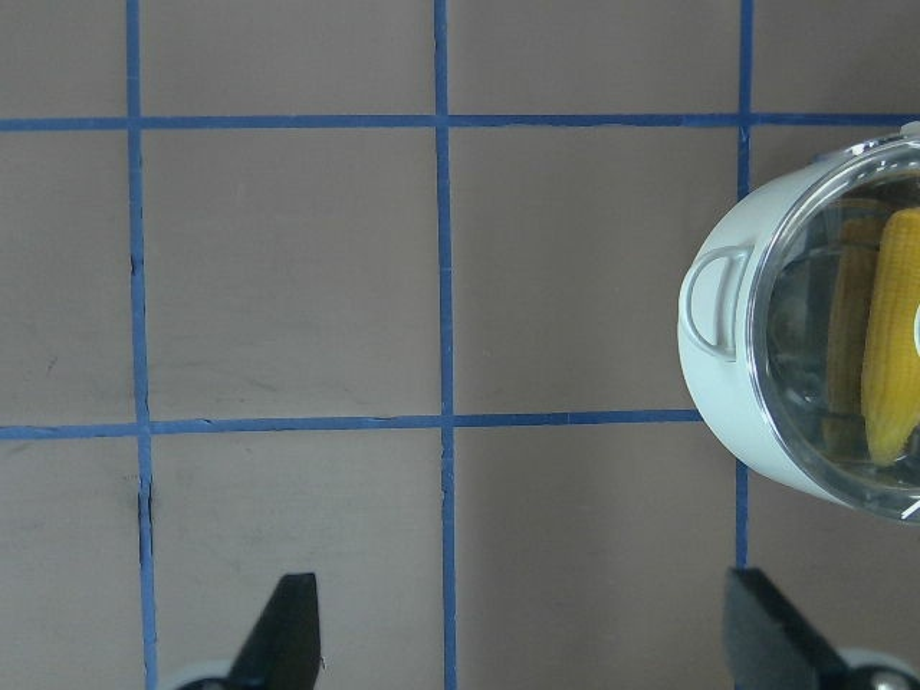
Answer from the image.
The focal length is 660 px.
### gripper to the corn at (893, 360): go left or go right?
right

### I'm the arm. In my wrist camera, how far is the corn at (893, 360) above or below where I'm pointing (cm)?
1.7 up

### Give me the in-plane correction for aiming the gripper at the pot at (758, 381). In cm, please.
16.6 right, 1.1 up

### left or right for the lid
right

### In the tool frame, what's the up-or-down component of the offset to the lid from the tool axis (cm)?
5.2 up

